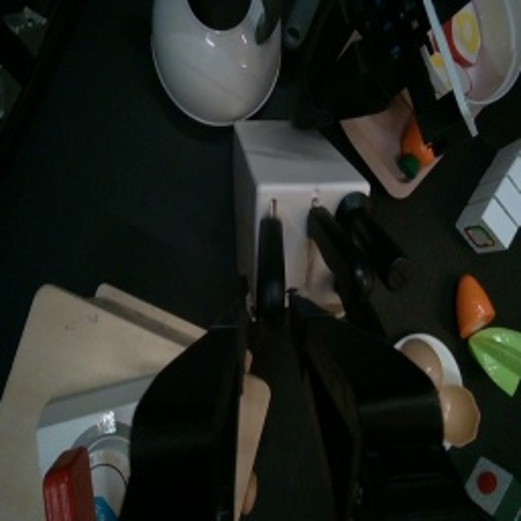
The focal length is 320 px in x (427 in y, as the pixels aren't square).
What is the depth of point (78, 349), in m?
0.186
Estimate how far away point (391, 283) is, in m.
0.145
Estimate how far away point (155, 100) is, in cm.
30.7
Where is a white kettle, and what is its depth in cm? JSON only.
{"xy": [218, 60], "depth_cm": 26.5}
